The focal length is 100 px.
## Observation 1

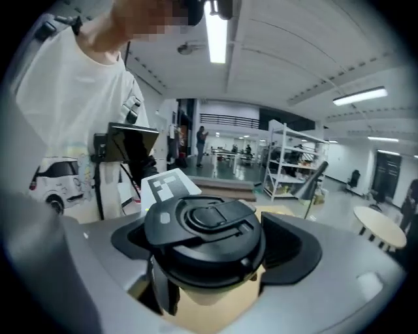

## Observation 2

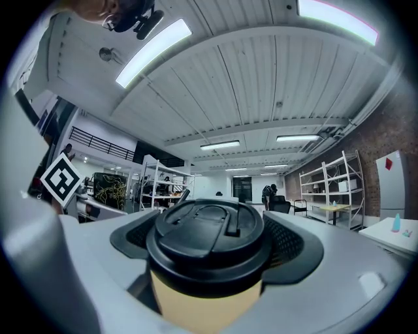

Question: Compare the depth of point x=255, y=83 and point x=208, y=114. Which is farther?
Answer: point x=208, y=114

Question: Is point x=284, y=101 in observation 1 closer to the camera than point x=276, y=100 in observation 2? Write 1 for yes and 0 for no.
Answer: 0

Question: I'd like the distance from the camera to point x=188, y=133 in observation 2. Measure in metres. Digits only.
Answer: 2.68

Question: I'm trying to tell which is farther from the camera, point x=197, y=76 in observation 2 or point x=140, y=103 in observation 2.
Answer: point x=140, y=103 in observation 2

